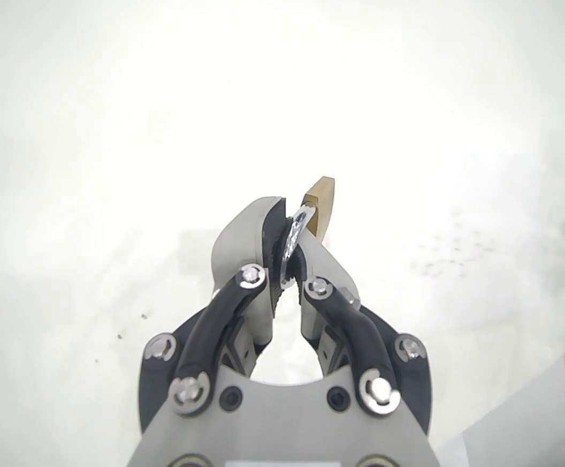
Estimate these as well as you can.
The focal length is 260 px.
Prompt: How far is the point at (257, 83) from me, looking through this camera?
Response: Roughly 22.5 cm.

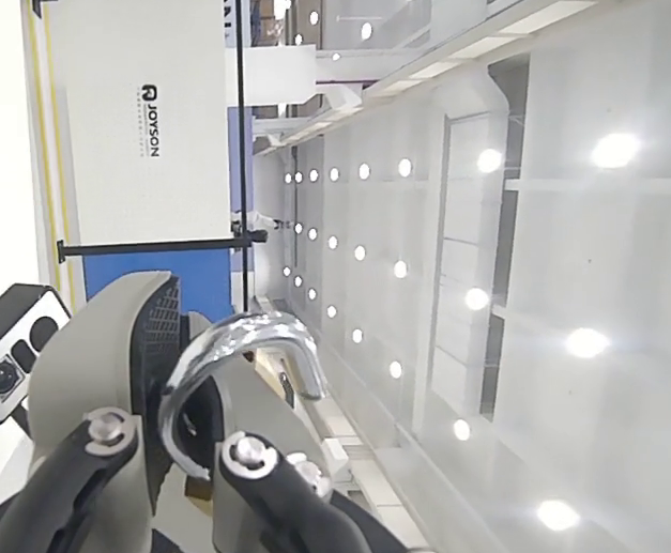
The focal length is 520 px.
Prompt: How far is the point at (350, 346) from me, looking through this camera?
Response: Roughly 762.5 cm.

